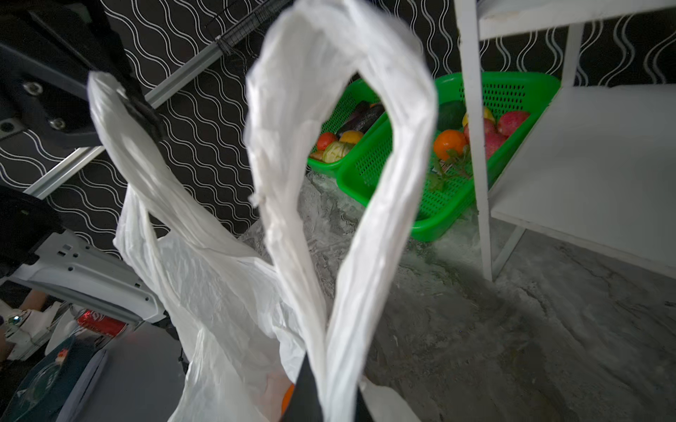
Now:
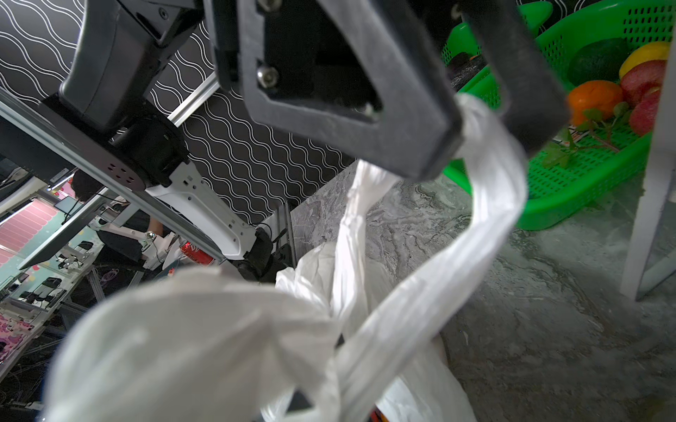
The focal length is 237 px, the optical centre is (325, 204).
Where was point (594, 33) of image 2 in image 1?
[444, 96]
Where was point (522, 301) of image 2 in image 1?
[430, 299]
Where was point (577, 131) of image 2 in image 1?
[445, 164]
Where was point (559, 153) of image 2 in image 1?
[437, 181]
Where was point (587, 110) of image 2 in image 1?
[449, 150]
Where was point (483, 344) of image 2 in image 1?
[408, 342]
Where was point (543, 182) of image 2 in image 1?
[430, 203]
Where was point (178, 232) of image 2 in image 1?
[73, 300]
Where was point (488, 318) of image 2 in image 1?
[410, 319]
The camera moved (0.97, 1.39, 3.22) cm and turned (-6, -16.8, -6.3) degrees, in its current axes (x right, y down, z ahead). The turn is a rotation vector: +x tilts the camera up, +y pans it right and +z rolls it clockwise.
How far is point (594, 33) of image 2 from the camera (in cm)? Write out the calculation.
In image 1: (444, 96)
Lens distortion: small, but non-square pixels can throw off triangulation
Estimated depth ~ 39.1 cm
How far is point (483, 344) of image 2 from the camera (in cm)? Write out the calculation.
In image 1: (408, 342)
Lens distortion: small, but non-square pixels can throw off triangulation
Estimated depth ~ 28.9 cm
